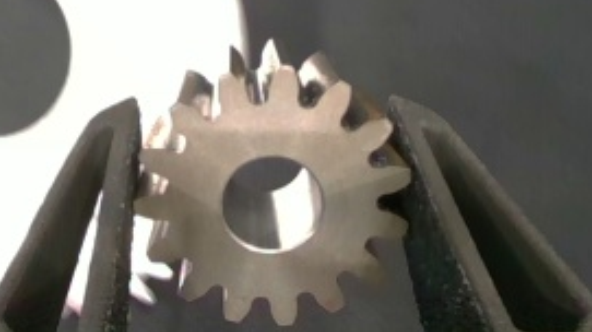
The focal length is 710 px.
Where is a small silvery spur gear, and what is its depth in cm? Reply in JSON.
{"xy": [304, 134], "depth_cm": 10.3}
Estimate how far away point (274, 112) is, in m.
0.103
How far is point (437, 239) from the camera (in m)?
0.092
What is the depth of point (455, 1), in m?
0.194
